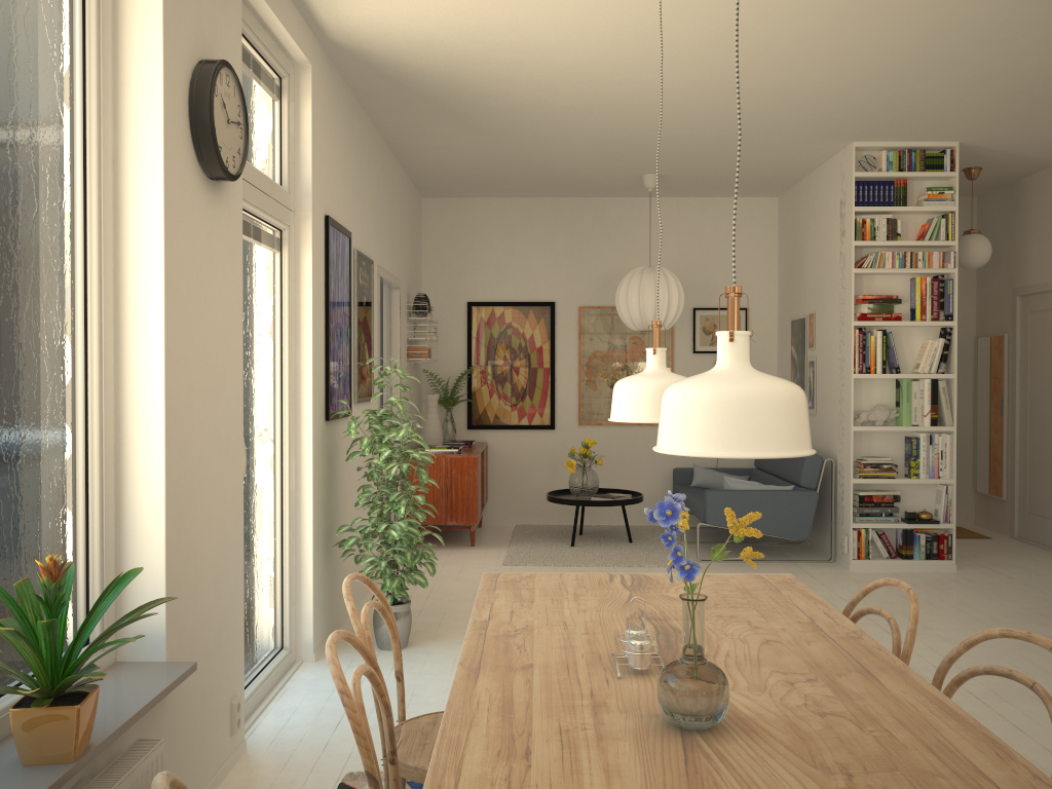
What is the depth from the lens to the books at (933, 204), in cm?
626.0
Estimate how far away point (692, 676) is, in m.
1.43
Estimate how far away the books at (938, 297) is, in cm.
626.2
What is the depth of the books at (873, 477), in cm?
626.9
